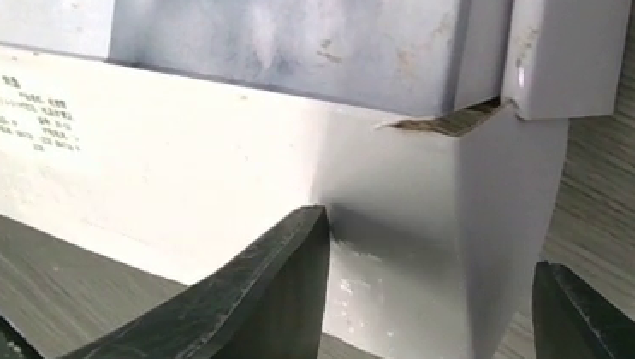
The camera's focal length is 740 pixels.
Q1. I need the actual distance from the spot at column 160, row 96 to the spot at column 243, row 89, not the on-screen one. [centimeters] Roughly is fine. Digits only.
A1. 3

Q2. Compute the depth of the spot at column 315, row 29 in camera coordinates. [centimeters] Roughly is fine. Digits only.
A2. 14

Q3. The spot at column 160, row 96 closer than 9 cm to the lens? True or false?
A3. false

